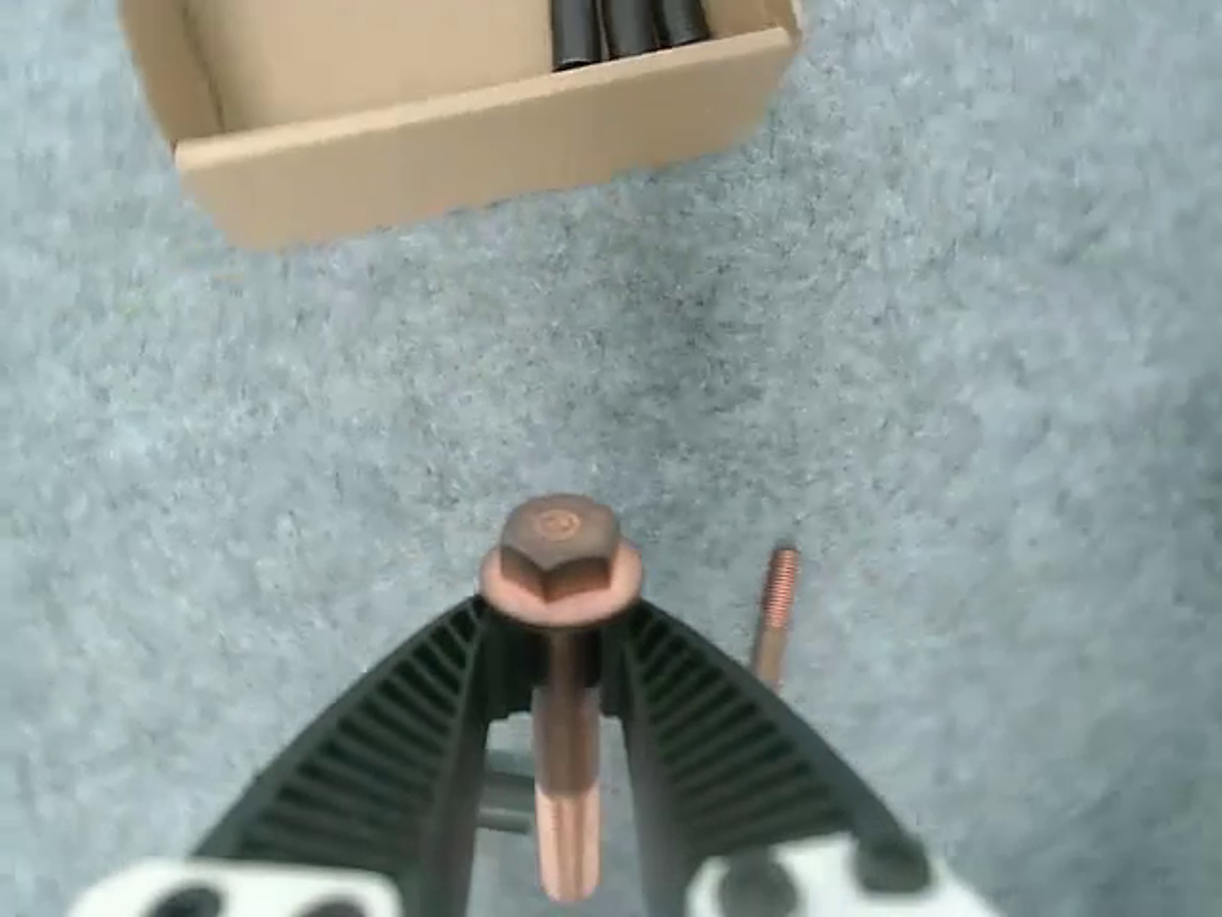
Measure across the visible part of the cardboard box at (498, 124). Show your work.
Actual size ~ 19.1 cm
Edge pixels: (159, 124), (755, 124)
Size in the image = 755 - 159 = 596 px
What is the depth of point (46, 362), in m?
0.294
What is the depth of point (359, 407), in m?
0.302
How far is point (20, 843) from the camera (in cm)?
27.3
